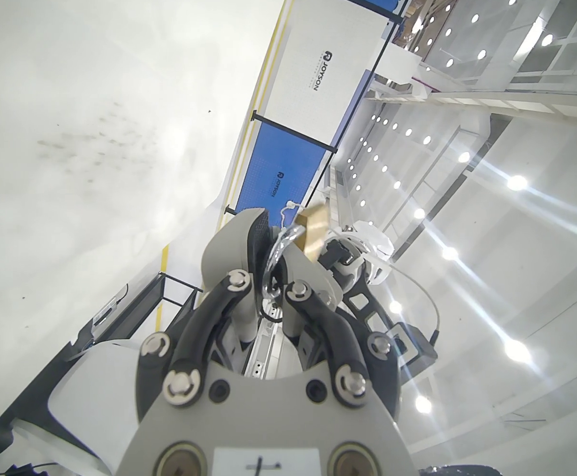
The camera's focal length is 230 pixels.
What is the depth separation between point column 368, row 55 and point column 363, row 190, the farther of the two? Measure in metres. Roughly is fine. 8.6 metres.
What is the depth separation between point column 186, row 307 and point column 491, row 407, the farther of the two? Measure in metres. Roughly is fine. 3.4 metres.
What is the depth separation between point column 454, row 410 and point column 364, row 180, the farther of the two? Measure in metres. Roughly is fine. 4.8 metres.
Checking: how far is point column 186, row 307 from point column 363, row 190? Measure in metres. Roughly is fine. 10.4 metres.
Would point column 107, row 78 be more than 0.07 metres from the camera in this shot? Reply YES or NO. YES.
